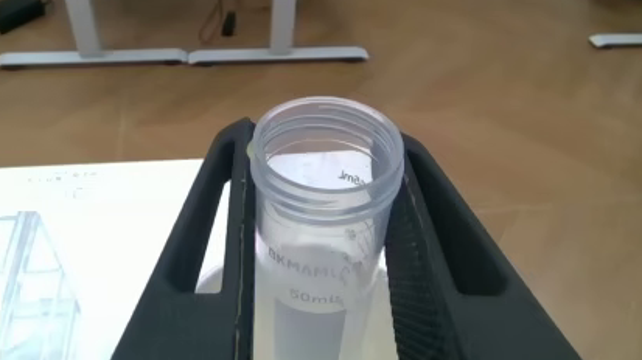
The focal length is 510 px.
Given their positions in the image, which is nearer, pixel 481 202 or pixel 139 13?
pixel 481 202

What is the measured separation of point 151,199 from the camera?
285mm

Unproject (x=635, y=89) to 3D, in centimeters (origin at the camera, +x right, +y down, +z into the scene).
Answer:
(104.3, -30.5, 175.8)

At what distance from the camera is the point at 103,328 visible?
0.749 feet

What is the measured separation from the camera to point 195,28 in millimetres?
1746

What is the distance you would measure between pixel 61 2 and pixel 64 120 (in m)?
0.71

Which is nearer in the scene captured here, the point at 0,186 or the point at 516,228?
the point at 0,186

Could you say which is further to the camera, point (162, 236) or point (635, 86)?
point (635, 86)

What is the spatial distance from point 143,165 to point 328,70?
1.40 m

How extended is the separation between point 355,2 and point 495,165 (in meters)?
0.95

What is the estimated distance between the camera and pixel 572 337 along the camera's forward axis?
1.07 meters

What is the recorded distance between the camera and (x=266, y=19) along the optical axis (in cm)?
183.7

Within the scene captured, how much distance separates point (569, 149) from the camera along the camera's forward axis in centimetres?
149.8

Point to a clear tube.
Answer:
(313, 300)

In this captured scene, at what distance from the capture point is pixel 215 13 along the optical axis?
6.028 feet

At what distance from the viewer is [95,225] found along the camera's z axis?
10.54 inches

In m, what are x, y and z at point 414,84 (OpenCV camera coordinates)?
(0.296, -0.308, 1.647)

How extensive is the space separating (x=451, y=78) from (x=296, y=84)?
0.52m
